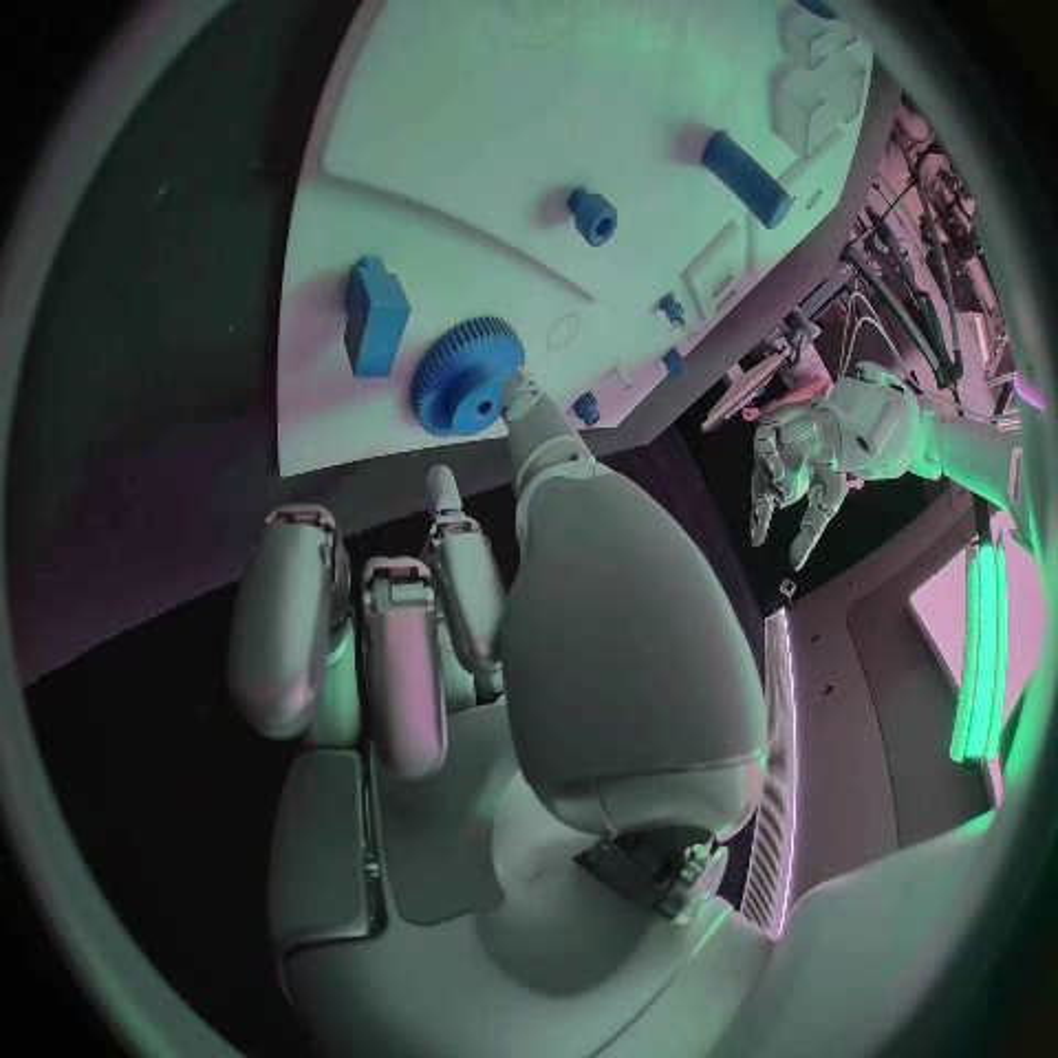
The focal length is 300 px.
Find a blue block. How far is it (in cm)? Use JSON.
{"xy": [375, 316], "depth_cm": 6.5}
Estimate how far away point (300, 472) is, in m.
0.128
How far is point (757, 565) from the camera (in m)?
2.312
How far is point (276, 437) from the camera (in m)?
0.102
